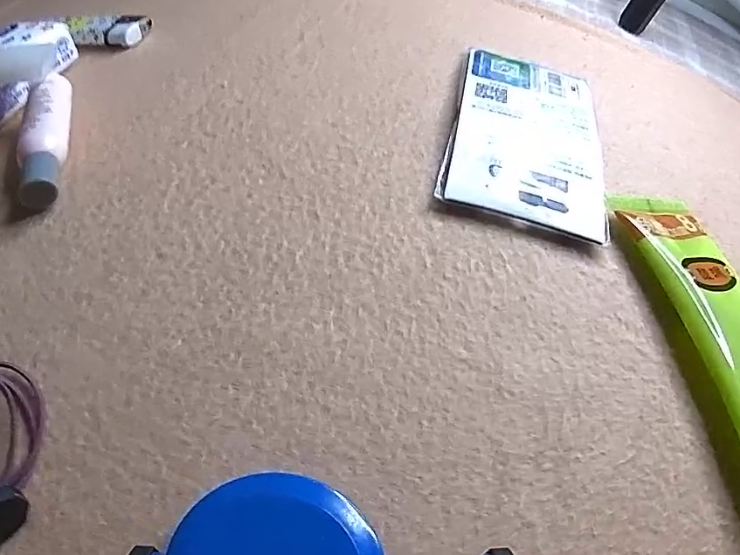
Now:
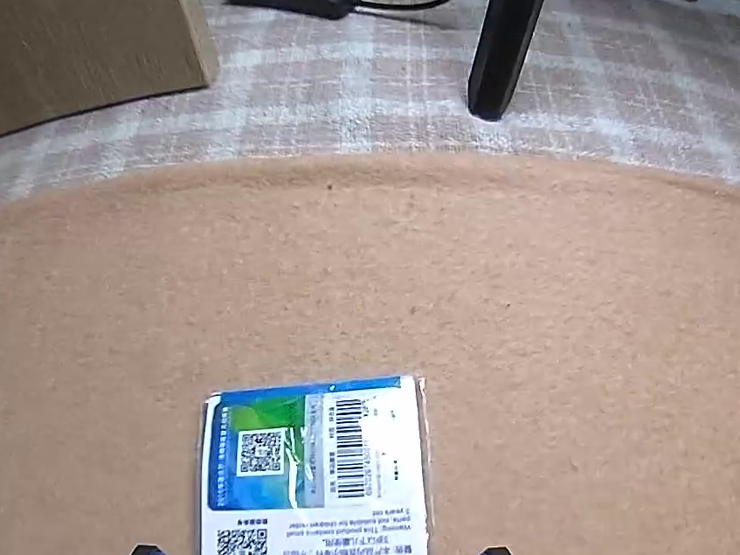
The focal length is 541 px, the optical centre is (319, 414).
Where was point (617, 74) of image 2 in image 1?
[704, 53]
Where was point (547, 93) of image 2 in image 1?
[661, 40]
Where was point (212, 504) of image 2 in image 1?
[474, 73]
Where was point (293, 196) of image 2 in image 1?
[521, 12]
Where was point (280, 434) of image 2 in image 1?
[516, 67]
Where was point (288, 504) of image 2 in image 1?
[521, 86]
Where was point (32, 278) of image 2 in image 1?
out of view
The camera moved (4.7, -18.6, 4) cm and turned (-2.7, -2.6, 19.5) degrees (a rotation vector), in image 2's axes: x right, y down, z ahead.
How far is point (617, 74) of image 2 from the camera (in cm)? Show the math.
Same point in image 1: (704, 53)
Lens distortion: too large to triangulate
Estimated depth ≈ 16.5 cm
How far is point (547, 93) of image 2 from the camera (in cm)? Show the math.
Same point in image 1: (661, 40)
Lens distortion: too large to triangulate
Estimated depth ≈ 16.6 cm
